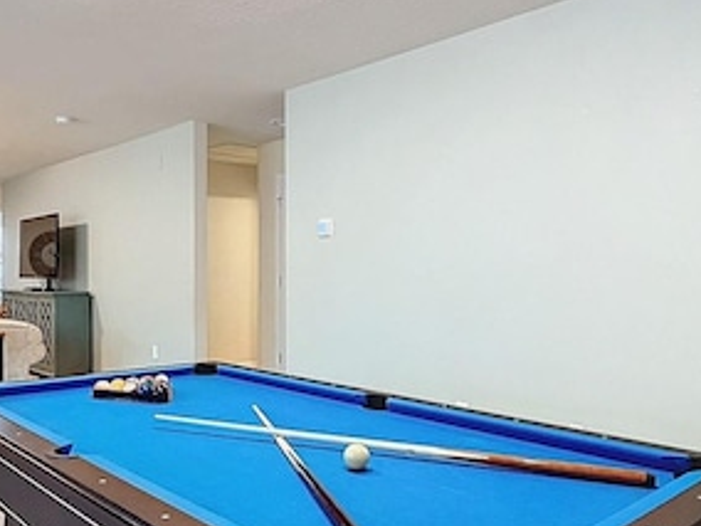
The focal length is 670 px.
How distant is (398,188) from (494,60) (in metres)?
0.85

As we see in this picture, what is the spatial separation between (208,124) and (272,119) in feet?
1.80

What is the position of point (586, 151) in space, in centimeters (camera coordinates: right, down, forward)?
(101, -48, 299)

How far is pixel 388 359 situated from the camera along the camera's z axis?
150 inches

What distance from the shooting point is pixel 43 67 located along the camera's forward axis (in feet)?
12.5

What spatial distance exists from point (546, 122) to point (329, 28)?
115 cm

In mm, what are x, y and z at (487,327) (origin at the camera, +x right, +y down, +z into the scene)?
(652, 312, 3339)

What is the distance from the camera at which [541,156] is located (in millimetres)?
3145

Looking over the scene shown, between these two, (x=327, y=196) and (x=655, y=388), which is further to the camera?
(x=327, y=196)

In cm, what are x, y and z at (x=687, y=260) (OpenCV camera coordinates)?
(129, -1, 271)

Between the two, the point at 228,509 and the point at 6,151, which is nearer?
the point at 228,509

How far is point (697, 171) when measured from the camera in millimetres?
2693

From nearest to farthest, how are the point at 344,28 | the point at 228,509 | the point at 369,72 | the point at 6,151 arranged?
the point at 228,509 < the point at 344,28 < the point at 369,72 < the point at 6,151

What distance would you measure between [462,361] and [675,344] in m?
1.01

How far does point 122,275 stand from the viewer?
6.12 m

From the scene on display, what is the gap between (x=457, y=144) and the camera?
11.5 feet

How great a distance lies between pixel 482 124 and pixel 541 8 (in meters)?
0.58

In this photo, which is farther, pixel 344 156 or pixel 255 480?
pixel 344 156

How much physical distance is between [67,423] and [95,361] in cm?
509

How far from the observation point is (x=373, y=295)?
3.93m

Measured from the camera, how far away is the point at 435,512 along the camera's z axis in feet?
4.14

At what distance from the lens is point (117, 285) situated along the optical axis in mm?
6189

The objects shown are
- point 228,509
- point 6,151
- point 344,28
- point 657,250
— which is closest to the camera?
point 228,509
